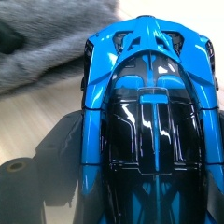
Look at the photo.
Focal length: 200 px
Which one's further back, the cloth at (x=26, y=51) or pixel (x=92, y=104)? the cloth at (x=26, y=51)
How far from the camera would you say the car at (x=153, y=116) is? 7.6 centimetres
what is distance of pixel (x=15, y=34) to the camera 15.6 centimetres
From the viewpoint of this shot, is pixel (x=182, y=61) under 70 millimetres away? nope
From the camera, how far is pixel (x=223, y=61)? 22.4 centimetres
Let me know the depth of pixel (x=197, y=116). 7.8 centimetres
